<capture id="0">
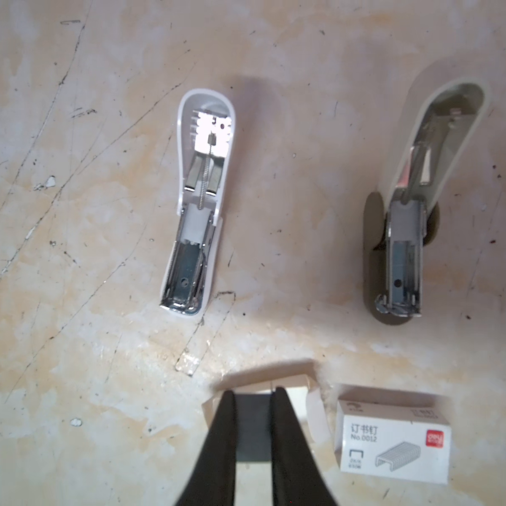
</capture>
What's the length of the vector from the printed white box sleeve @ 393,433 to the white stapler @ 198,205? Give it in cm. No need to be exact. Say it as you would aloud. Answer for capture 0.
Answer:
fifteen centimetres
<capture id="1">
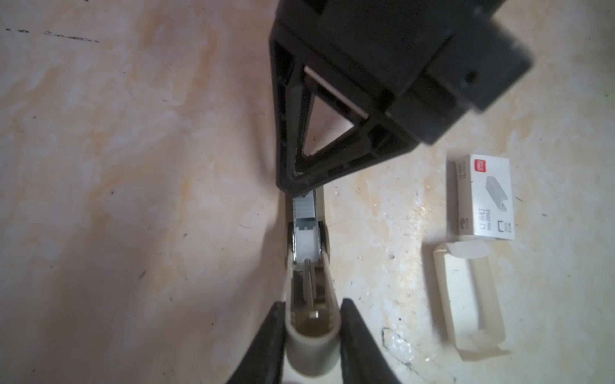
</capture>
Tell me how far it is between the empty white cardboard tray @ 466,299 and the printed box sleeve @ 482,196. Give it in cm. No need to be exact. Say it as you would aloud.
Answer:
seven centimetres
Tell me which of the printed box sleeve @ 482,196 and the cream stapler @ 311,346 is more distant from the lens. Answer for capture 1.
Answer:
the printed box sleeve
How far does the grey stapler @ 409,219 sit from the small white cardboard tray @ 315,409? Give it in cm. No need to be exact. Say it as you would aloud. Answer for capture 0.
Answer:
ten centimetres
